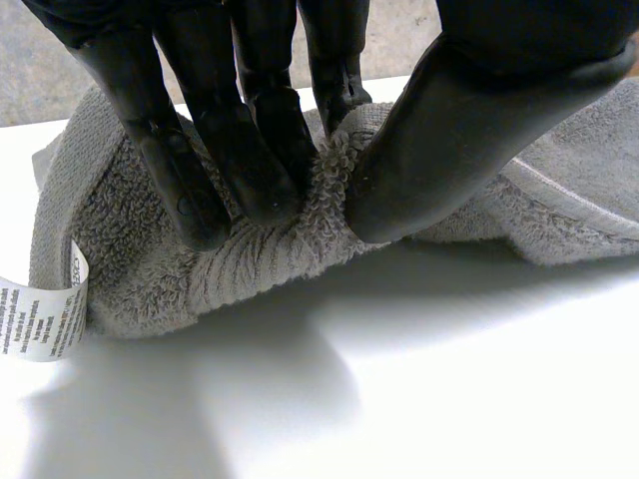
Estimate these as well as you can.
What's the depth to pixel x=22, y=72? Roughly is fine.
54 centimetres.

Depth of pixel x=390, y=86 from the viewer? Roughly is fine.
76 centimetres.

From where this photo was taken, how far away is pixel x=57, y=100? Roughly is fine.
57 centimetres.

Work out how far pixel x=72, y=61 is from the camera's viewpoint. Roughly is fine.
56 centimetres.

